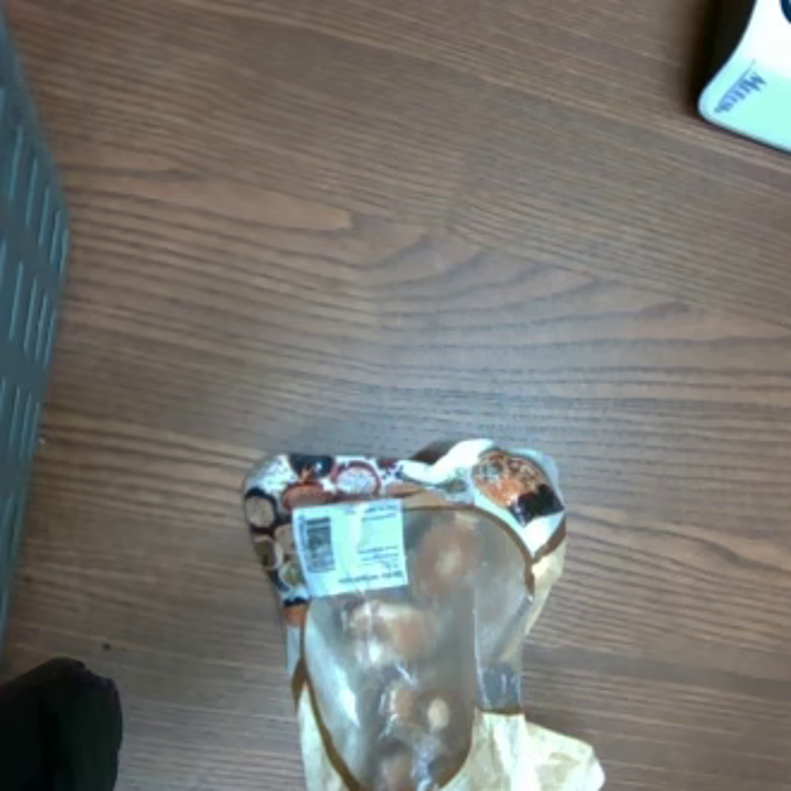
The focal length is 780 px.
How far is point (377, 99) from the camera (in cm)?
39.0
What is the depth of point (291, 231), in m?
0.38
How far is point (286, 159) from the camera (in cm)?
37.7
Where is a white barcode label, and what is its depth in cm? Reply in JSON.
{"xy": [348, 535], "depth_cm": 34.1}
